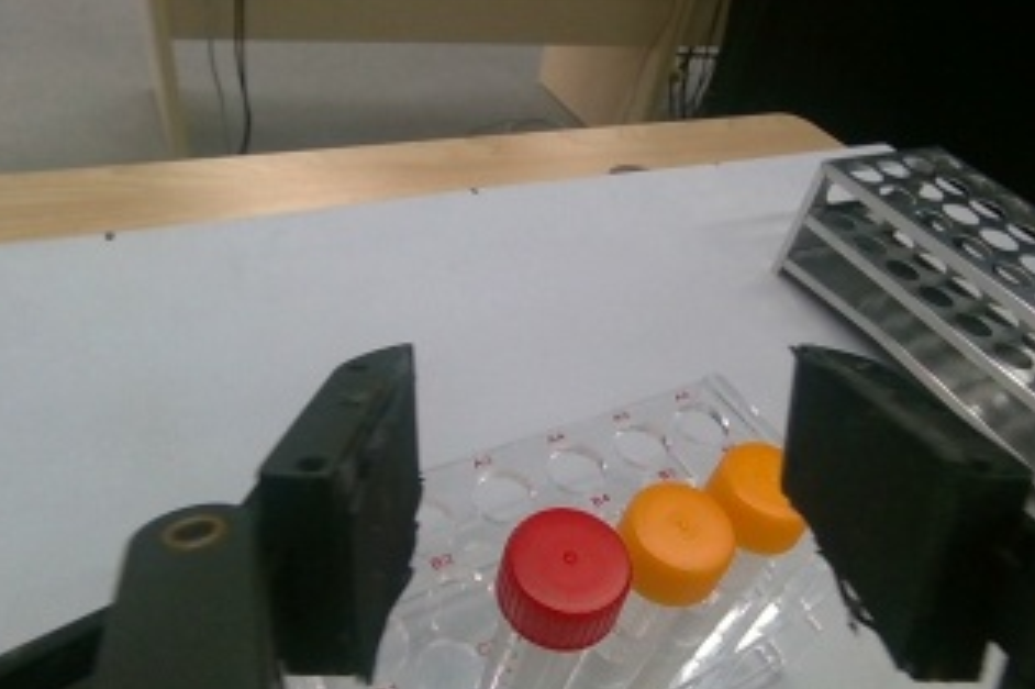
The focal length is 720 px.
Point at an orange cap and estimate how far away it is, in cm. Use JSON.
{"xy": [674, 529], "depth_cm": 12.9}
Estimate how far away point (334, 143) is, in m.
1.845
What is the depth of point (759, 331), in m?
0.388
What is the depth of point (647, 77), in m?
1.824
